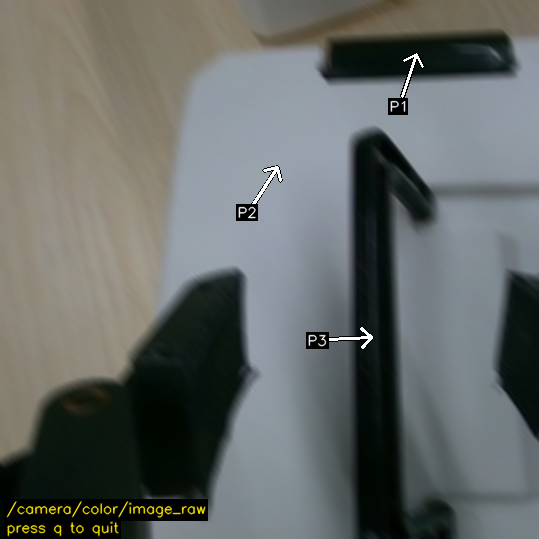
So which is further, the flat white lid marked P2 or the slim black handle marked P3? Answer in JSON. {"answer": "flat white lid"}
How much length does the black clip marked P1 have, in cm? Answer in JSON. {"answer_cm": 6.8}
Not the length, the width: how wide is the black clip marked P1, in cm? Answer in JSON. {"answer_cm": 1.6}
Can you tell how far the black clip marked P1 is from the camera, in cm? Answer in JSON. {"answer_cm": 17.9}
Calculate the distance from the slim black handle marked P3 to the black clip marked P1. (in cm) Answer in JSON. {"answer_cm": 12.0}
